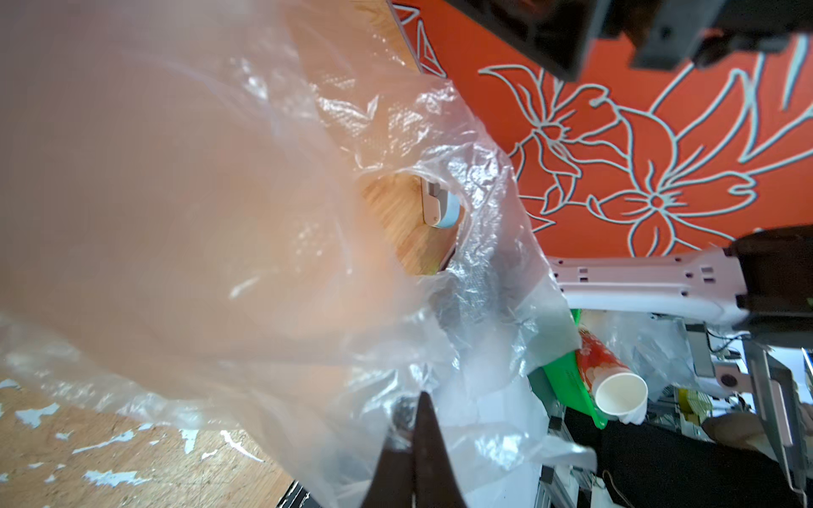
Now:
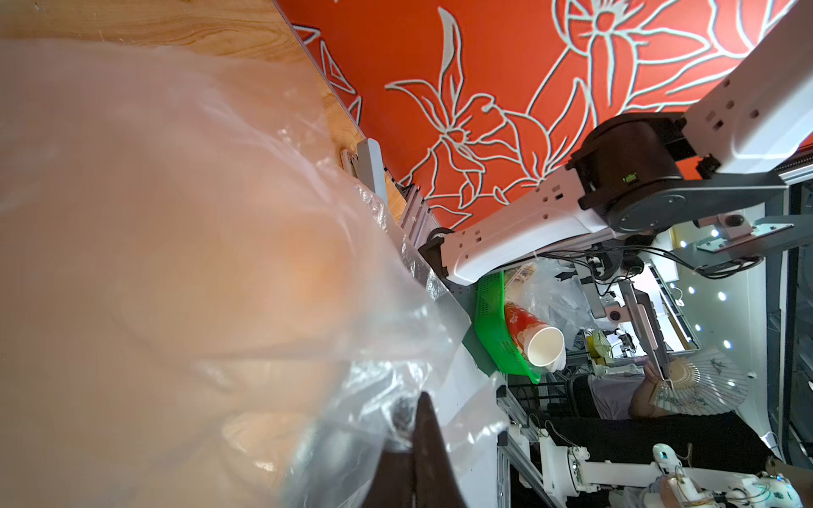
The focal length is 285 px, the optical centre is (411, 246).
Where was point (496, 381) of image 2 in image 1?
[550, 410]
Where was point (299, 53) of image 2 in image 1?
[394, 34]
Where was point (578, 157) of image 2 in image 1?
moved
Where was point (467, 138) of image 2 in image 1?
[564, 136]
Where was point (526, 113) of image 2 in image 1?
[649, 112]
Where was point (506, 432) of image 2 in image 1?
[552, 469]
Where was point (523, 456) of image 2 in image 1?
[568, 500]
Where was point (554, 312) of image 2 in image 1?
[641, 355]
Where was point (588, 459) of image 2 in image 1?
out of view
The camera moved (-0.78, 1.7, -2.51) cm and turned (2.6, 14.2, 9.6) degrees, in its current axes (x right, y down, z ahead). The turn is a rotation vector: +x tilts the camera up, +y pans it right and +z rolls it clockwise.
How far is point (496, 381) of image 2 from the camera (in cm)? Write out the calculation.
Match in image 1: (550, 410)
Lens distortion: small, but non-square pixels can throw off triangulation
Depth ≈ 77.5 cm
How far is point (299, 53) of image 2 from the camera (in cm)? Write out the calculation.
Match in image 1: (394, 34)
Lens distortion: small, but non-square pixels can throw off triangulation
Depth ≈ 50.3 cm
